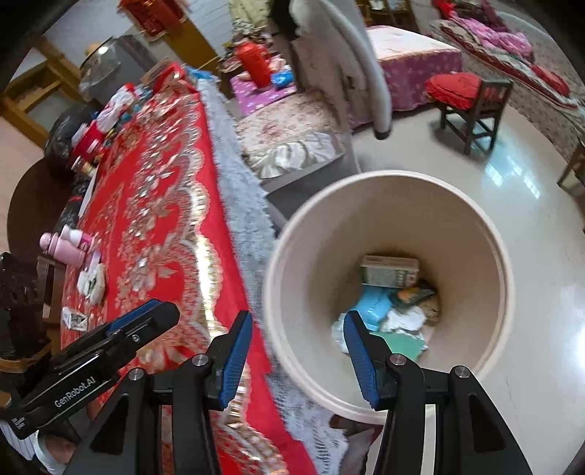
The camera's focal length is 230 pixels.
what's the real distance the cream waste bin at (395,176) to the worktop at (153,218)
Give it in centimetres. A rough figure will do. Answer: The estimated distance from the worktop at (153,218) to the cream waste bin at (395,176) is 35 centimetres.
what depth is the worktop at (153,218) at
Give it in centimetres. A rough figure will do. Answer: Relative to the camera, the worktop at (153,218) sits at a depth of 31 centimetres.
Relative to the camera, is the point at (402,152) farther off than the blue wrapper at (374,304)? Answer: yes
Of the point at (383,213) and the small carton at (389,272), which one is farther from the camera? Answer: From the camera's viewpoint, the farther of the small carton at (389,272) and the point at (383,213) is the small carton at (389,272).
Checking: how far is the cream waste bin at (395,176) from my camera right now in centimetres? A rough figure will do. Answer: The range from the camera to the cream waste bin at (395,176) is 23 centimetres.
What's the depth of the point at (305,159) in this frame in centimetres? A rough figure will do. Answer: From the viewpoint of this photo, the point at (305,159) is 68 centimetres away.
Give me the depth of the point at (431,111). Give it in centimetres. A rough figure will do. Answer: The distance between the lens and the point at (431,111) is 105 centimetres.
How far off is the point at (197,252) from whoever took this picture in centimetres? A rough figure will do. Answer: The camera's distance to the point at (197,252) comes out to 24 centimetres.
